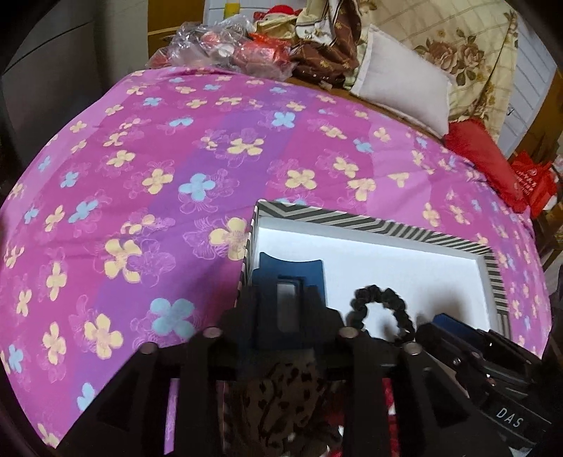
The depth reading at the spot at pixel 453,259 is 21.7 cm.
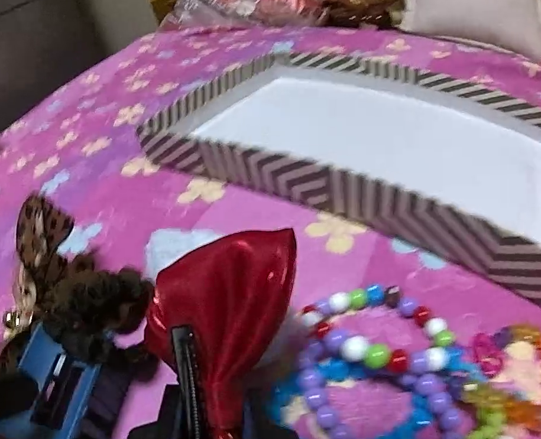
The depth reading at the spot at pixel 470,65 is 44.8 cm.
